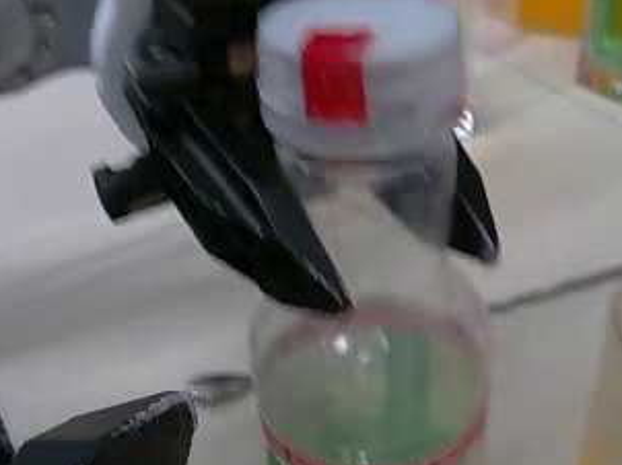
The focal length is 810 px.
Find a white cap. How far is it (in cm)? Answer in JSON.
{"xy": [361, 64], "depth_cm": 12.9}
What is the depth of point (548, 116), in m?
0.525
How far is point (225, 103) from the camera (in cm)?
19.3
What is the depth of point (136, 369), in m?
0.358
